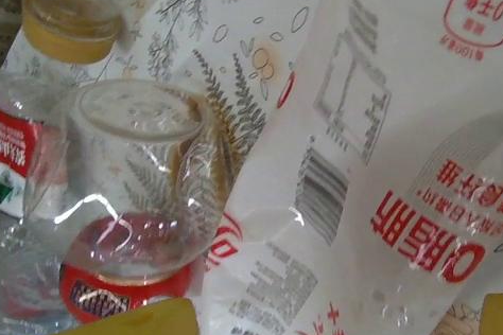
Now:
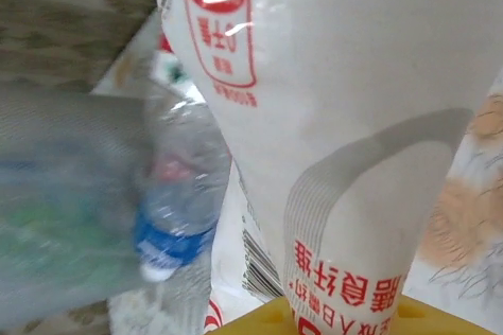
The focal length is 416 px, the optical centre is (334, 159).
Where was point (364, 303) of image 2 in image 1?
moved
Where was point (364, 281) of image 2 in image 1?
moved
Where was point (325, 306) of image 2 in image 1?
moved
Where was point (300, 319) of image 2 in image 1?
on the gripper
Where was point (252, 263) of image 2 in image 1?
moved
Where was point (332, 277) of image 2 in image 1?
moved
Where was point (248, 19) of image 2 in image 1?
moved
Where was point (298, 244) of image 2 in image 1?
moved
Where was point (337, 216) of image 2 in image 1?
moved
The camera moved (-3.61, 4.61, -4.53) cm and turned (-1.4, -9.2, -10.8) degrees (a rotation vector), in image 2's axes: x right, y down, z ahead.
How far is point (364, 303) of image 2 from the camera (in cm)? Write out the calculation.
In image 1: it moved, so can't triangulate
Depth by eye ≈ 6.0 cm
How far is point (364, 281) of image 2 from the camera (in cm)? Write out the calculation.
In image 1: it moved, so can't triangulate
Depth by eye ≈ 5.9 cm
